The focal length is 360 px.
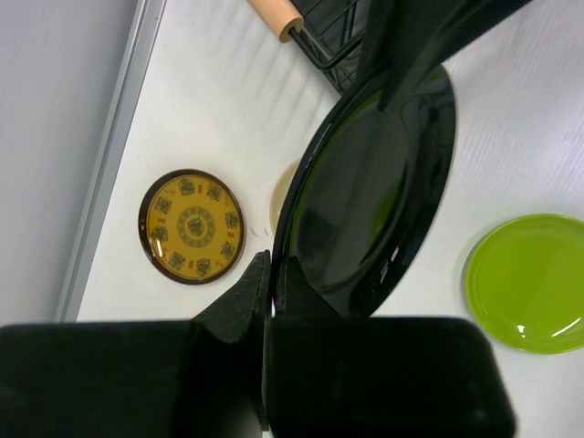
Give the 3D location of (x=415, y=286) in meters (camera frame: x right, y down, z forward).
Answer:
(0.141, 0.079, 0.418)

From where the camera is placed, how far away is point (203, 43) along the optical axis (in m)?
0.449

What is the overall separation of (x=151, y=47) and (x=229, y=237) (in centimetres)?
27.5

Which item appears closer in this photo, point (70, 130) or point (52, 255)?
point (70, 130)

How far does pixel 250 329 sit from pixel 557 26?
45.5 centimetres

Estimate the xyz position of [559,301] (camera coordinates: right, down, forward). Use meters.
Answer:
(0.283, 0.088, 0.379)

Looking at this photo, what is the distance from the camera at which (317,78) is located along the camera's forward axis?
16.60 inches

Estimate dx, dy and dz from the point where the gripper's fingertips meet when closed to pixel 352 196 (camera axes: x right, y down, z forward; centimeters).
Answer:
(3.5, -3.0, 2.7)

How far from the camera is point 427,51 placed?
0.122 metres

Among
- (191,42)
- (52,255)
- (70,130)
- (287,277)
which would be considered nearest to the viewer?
(287,277)

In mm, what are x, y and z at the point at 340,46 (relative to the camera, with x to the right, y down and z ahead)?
(49, -187, 387)

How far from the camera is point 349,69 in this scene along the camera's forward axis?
14.79 inches

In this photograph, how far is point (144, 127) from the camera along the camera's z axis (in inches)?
18.85

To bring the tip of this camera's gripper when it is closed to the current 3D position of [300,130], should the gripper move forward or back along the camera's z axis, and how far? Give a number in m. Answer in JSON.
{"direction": "forward", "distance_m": 0.283}

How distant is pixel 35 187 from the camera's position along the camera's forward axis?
47.1cm

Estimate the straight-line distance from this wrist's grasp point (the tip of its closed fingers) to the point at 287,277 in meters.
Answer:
0.034

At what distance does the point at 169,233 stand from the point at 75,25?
281mm

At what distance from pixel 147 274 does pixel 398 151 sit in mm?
421

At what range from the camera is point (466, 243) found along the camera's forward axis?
40.1 centimetres

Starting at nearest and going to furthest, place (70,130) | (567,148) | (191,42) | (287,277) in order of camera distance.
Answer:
(287,277) < (567,148) < (191,42) < (70,130)

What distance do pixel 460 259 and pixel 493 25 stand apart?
0.312 metres

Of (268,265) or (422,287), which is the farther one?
(422,287)

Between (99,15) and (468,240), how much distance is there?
0.536 meters

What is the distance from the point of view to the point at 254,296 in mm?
99

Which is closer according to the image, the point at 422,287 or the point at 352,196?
the point at 352,196

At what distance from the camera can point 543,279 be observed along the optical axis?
38.1 centimetres

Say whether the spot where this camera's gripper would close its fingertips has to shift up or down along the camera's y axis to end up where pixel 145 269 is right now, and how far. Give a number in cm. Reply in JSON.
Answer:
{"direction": "down", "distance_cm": 5.2}
